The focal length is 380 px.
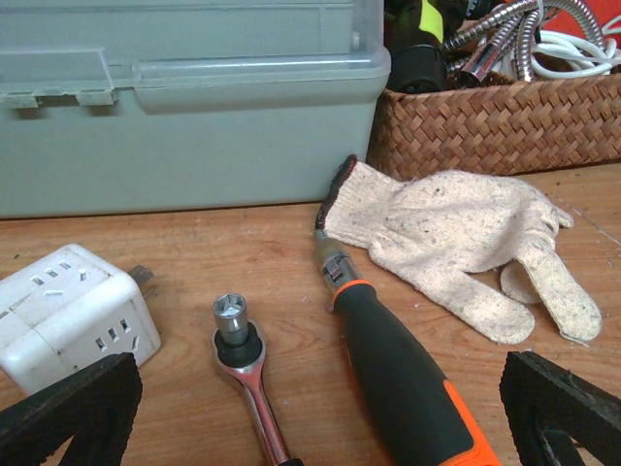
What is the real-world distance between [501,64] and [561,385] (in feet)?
1.134

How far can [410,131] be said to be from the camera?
0.304m

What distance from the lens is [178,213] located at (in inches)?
12.44

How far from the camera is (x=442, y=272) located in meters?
0.244

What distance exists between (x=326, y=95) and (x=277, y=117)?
0.037 m

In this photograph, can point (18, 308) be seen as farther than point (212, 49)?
No

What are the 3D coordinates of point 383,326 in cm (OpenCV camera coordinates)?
(3.2, 4.3, 18.3)

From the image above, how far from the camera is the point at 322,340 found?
214 mm

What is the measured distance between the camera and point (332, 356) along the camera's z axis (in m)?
0.206

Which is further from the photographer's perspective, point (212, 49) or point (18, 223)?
point (18, 223)

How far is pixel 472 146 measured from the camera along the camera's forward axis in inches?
12.58

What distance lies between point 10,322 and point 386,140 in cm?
27.5

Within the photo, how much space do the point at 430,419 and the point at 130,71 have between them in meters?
0.252

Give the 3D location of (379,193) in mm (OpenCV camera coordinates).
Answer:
(48, -34, 292)

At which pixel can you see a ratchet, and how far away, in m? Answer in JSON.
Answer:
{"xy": [244, 360], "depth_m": 0.188}

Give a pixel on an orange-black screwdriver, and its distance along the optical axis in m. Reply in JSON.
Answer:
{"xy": [398, 360], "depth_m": 0.164}

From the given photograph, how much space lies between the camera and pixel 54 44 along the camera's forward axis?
0.228 metres

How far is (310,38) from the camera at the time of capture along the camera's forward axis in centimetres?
24.0

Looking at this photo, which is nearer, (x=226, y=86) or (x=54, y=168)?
(x=226, y=86)
